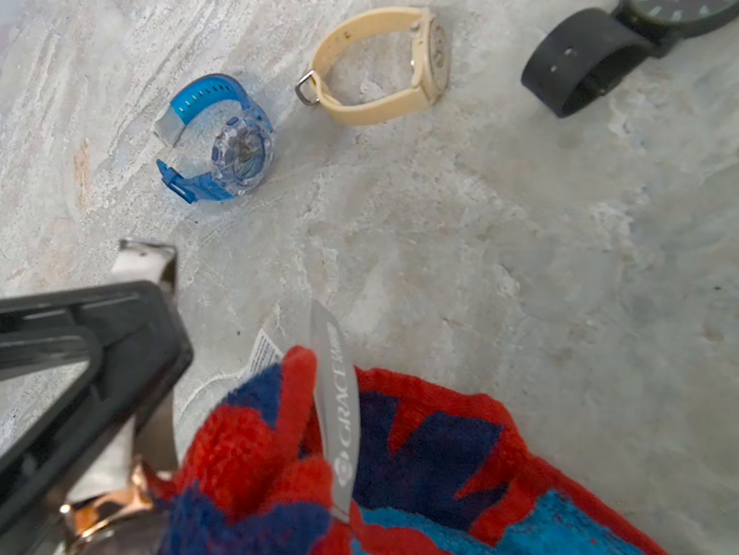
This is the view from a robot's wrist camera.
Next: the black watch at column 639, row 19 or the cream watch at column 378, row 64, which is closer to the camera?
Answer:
The black watch
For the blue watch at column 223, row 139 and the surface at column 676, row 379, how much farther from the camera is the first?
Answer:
4.9cm
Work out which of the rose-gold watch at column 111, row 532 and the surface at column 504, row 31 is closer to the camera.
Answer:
The rose-gold watch at column 111, row 532
